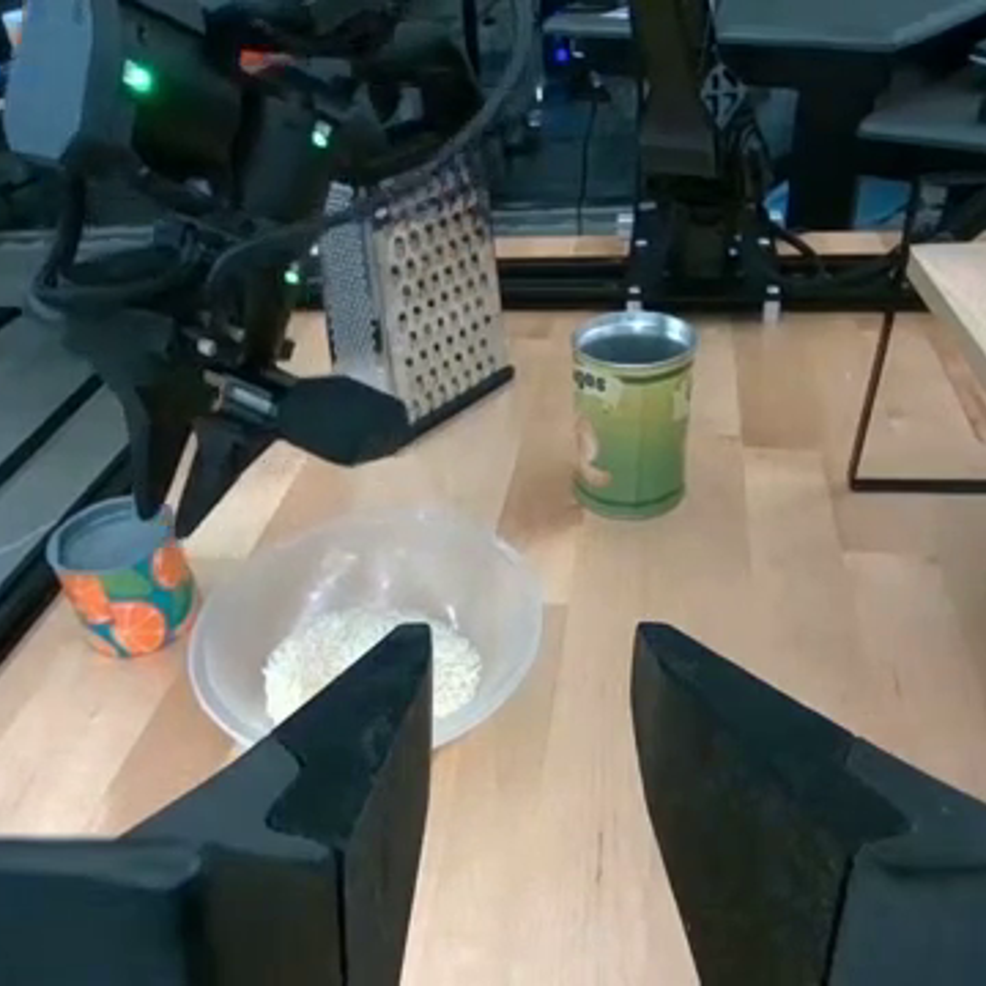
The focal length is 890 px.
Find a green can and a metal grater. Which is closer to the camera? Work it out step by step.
Green can: at (636, 346), depth: about 49.1 cm
Metal grater: at (412, 272), depth: about 56.1 cm
Comparison: 49.1 < 56.1
Closer: green can
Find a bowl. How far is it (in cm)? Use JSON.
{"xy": [423, 562], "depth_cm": 45.3}
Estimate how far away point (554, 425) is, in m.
0.604
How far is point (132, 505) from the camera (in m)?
0.465
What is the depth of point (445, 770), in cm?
38.1
